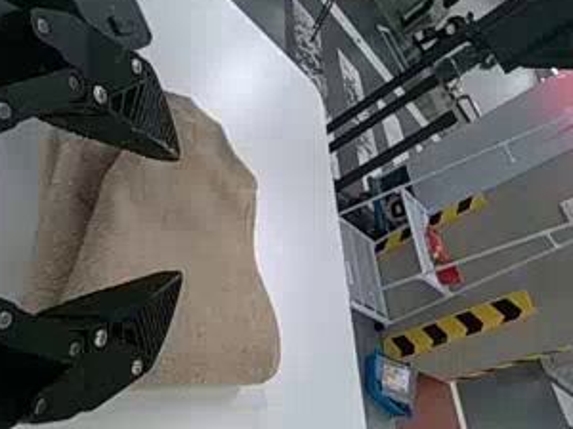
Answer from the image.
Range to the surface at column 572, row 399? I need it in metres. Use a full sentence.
Along the camera's viewing axis, the surface at column 572, row 399 is 5.805 m out.
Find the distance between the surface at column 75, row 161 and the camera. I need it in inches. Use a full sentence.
The depth of the surface at column 75, row 161 is 12.2 in.
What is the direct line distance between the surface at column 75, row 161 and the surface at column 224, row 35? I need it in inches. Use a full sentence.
Between the surface at column 75, row 161 and the surface at column 224, row 35, the distance is 15.1 in.
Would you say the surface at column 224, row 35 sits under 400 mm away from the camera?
No
